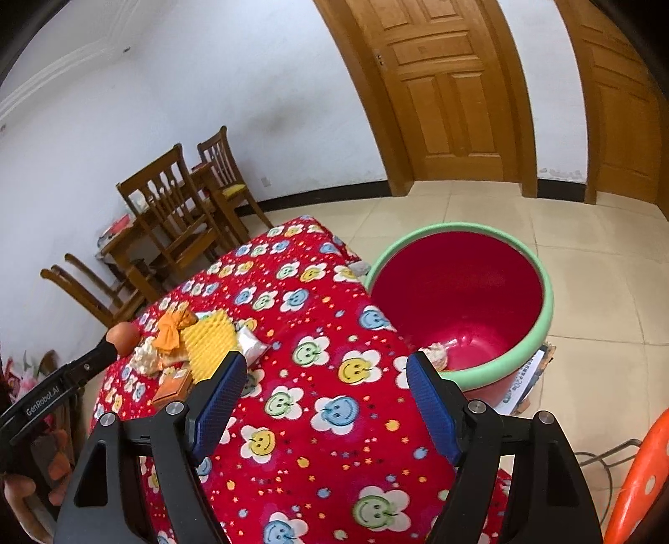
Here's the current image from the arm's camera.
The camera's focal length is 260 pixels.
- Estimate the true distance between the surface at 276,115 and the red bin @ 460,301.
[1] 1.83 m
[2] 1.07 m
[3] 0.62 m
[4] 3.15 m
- [1]
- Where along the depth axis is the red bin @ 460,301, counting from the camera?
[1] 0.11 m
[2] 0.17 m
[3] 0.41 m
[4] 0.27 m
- [3]
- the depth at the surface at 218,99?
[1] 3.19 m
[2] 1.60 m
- [2]
